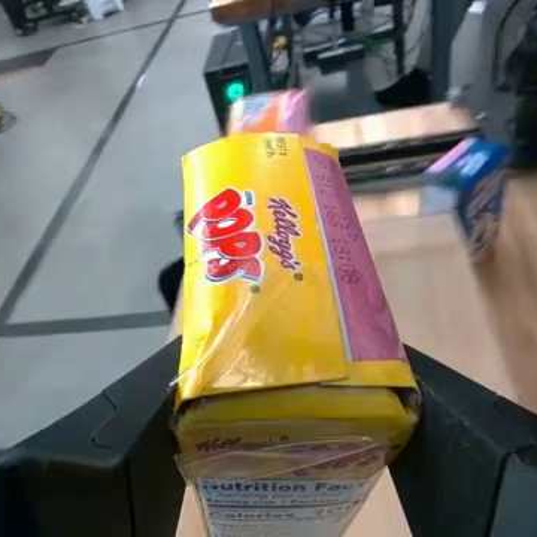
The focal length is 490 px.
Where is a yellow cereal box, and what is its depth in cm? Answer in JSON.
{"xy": [294, 419], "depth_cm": 7.6}
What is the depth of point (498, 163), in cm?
41.6
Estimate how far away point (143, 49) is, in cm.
421.7
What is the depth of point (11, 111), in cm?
386.4
